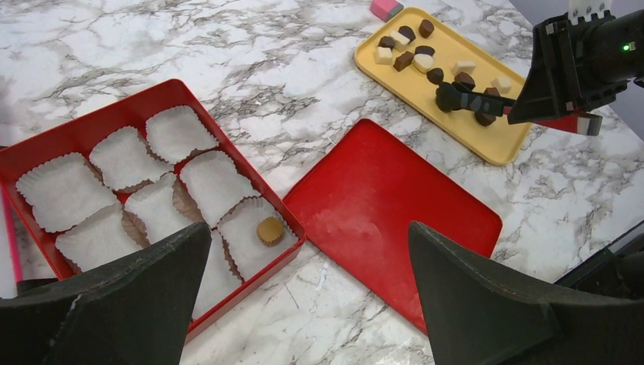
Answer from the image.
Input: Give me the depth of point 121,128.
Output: 0.393 meters
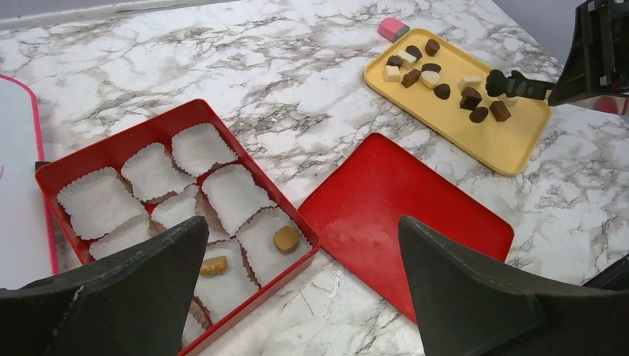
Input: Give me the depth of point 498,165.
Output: 0.510 meters
